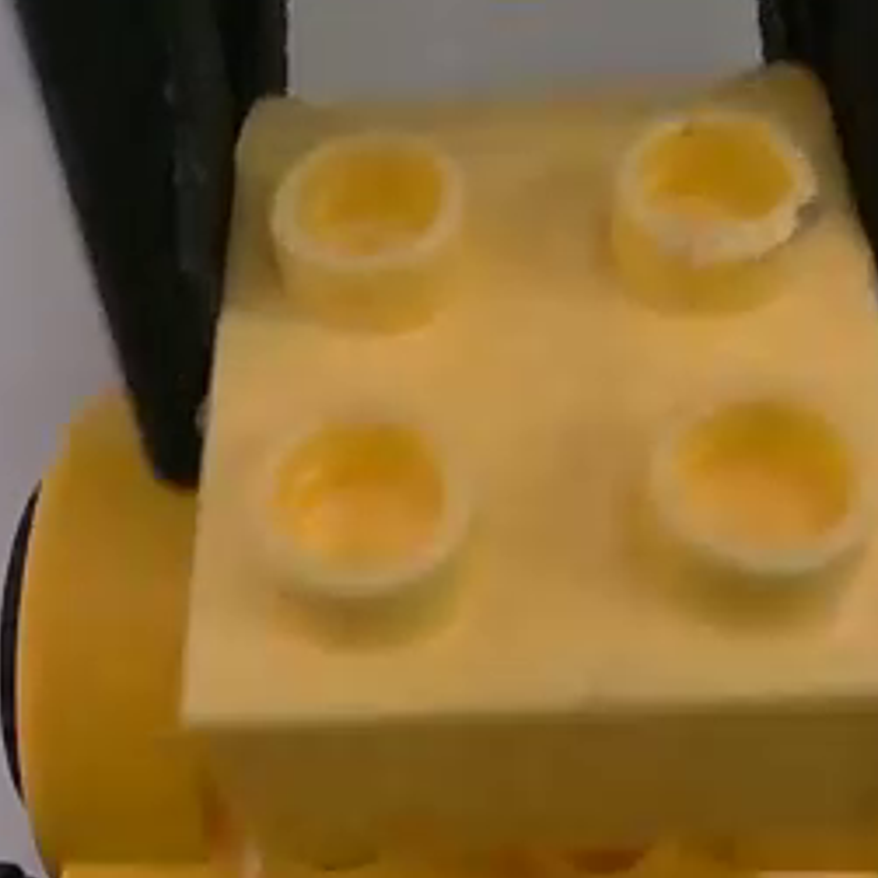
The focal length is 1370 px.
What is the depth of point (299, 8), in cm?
15.7
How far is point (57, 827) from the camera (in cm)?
8.4
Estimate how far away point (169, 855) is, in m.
0.084
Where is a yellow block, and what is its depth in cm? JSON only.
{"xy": [568, 554], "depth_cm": 5.9}
